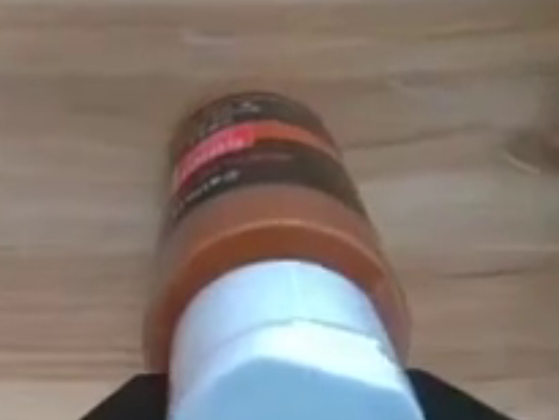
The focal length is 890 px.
Question: Distance between pixel (x=312, y=105) and pixel (x=17, y=181) please
I need it in cm. Just the number.
Answer: 6.2

Question: How far is pixel (x=301, y=375) away from pixel (x=279, y=320)? I need it in cm. Just the number.
Answer: 0.7

Question: At what distance from the camera does pixel (x=17, y=181) appear? I need it in cm. Just the number.
Answer: 17.9

Question: Depth reading at pixel (x=44, y=203)? I need it in cm. Just the number.
Answer: 18.1

Question: Estimate how far pixel (x=44, y=203) lies from pixel (x=325, y=364) in the physical scene. I need it in cm. Just the number.
Answer: 10.9

Question: Judge whether pixel (x=505, y=45) lies more than 40 centimetres away from the camera. Return a boolean.
Answer: false

Question: depth from camera for pixel (x=325, y=364)
I need it in cm. Just the number.
Answer: 8.7

Question: How far from the camera would you say pixel (x=312, y=105) is? I need it in cm. Just the number.
Answer: 17.9

